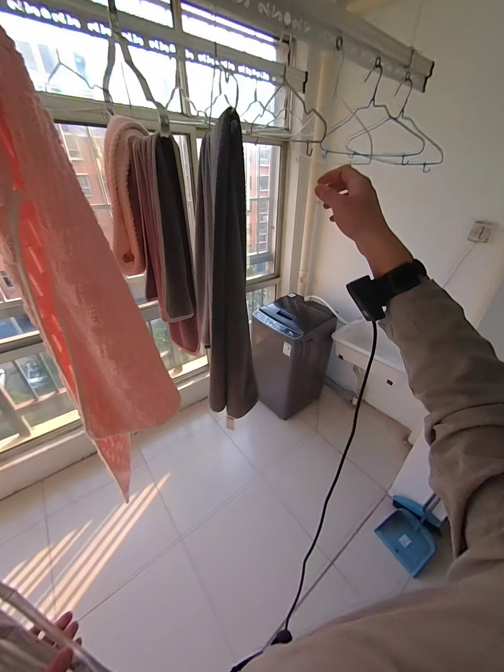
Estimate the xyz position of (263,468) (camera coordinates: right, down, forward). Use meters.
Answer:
(0.087, 0.980, 1.903)

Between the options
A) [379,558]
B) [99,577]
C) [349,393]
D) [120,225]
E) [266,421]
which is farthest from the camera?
[349,393]

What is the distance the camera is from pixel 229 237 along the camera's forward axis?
51.9cm

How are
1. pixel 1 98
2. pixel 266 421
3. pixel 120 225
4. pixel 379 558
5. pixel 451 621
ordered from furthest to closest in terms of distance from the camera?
1. pixel 266 421
2. pixel 379 558
3. pixel 120 225
4. pixel 1 98
5. pixel 451 621

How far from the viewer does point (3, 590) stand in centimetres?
36.5

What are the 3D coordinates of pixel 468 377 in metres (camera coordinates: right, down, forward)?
(0.265, 0.051, 0.313)

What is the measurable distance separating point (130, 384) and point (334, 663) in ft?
1.257

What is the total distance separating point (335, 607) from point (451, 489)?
5.623 feet

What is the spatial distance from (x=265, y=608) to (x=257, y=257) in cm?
251.0

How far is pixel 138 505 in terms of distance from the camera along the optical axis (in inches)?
66.68

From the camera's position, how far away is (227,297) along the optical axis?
570 millimetres

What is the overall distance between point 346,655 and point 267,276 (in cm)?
242.6

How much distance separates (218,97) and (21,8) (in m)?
0.609

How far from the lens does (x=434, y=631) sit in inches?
7.21

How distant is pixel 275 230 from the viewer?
2380mm

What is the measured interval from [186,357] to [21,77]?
2.162 meters

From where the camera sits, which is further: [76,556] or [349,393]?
[349,393]

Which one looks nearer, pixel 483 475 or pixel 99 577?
pixel 483 475

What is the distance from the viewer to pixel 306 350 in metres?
1.940

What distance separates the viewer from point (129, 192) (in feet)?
1.692

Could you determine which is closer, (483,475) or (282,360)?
(483,475)

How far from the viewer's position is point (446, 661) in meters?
0.167

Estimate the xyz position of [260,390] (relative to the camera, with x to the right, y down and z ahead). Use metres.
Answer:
(0.074, 0.477, 2.241)
